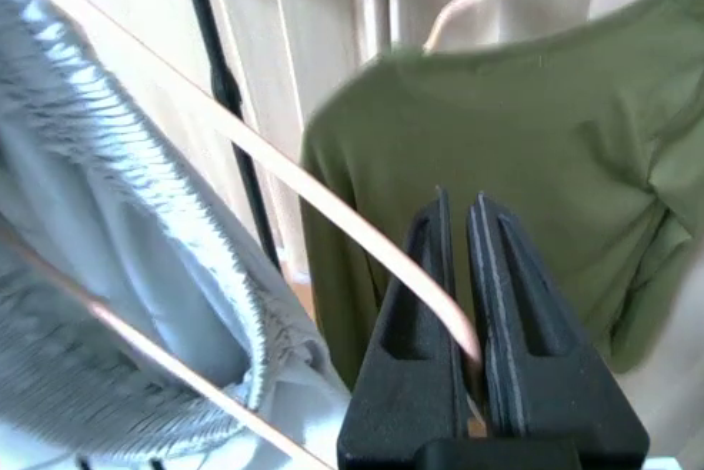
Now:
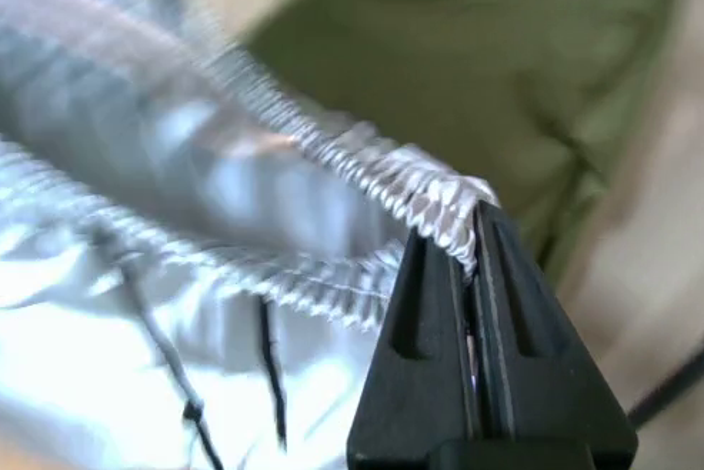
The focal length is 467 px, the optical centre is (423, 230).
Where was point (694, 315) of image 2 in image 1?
out of view
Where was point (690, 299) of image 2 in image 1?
out of view
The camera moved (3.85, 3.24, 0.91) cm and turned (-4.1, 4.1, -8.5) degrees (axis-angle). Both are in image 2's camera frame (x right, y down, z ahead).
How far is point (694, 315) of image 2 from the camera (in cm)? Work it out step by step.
In image 1: out of view, so can't triangulate
Estimated depth ≈ 67.2 cm
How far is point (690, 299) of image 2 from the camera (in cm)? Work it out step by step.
In image 1: out of view, so can't triangulate
Estimated depth ≈ 65.9 cm
